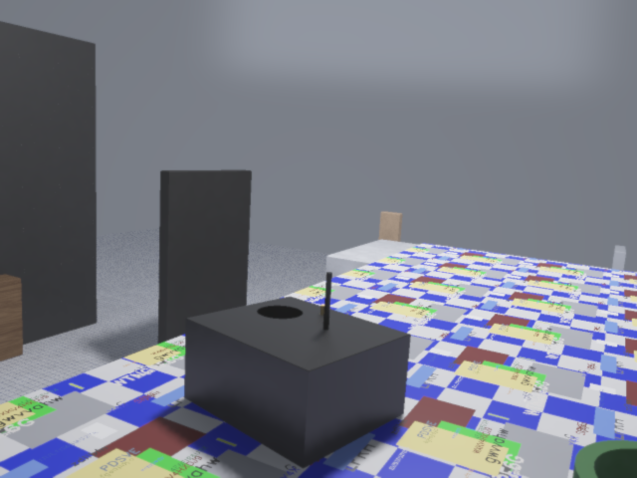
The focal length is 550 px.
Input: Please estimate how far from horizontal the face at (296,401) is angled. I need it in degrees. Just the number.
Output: 90
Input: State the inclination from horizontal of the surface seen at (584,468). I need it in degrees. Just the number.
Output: 0
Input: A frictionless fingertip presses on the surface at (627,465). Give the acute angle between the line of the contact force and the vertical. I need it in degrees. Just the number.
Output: 90
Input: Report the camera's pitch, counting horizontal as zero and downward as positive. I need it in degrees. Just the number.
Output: 9
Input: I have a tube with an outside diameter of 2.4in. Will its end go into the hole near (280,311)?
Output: No
